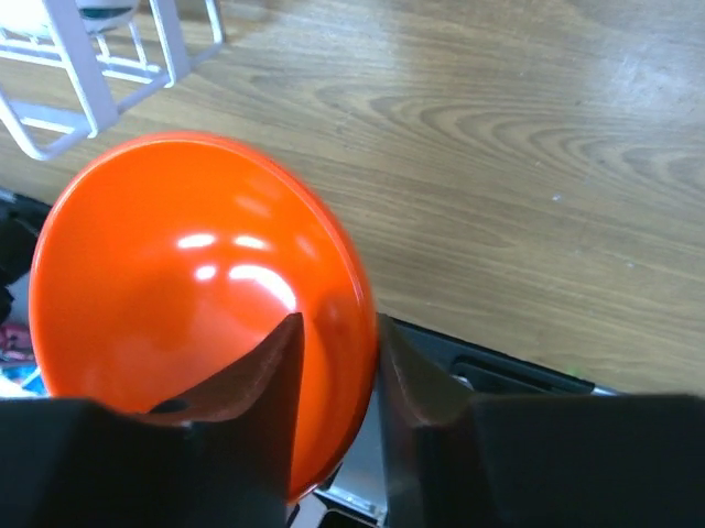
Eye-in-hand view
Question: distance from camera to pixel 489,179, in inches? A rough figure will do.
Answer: Around 10 in.

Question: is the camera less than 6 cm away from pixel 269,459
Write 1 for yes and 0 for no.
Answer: 0

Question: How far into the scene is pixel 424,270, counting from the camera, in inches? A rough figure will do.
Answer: The camera is 13 in from pixel 424,270.

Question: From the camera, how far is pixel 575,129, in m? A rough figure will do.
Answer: Somewhere near 0.22 m.

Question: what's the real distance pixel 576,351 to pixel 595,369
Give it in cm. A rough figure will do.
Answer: Somewhere around 2 cm.

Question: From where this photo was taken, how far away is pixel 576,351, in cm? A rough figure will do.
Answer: 33 cm.

